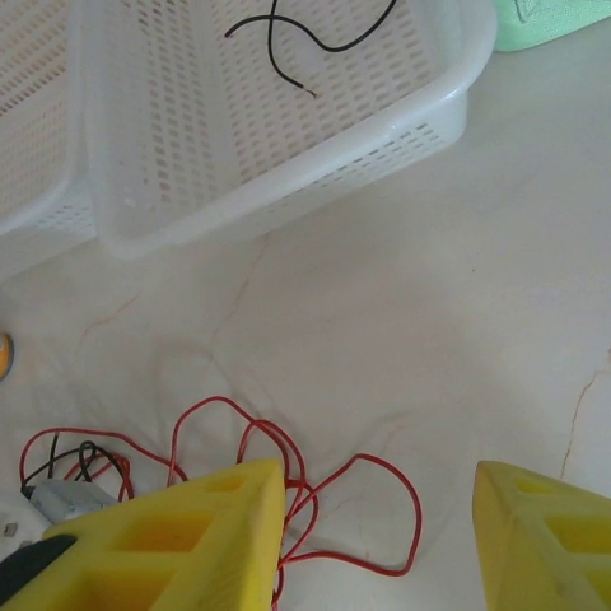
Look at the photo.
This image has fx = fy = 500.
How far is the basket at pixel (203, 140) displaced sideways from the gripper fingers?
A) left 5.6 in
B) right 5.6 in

A) left 5.6 in

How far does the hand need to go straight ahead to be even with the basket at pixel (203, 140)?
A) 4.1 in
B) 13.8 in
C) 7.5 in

B) 13.8 in

